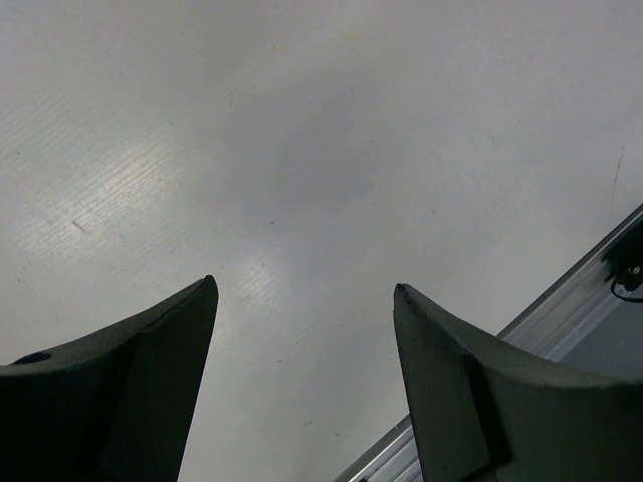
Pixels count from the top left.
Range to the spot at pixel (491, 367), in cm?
7.2cm.
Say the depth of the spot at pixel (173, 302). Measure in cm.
11.8cm.
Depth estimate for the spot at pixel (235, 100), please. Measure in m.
0.339m.
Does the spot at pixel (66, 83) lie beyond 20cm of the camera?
Yes.
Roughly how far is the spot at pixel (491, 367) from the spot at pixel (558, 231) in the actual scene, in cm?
47.3cm.
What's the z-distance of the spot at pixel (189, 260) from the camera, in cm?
35.6cm.
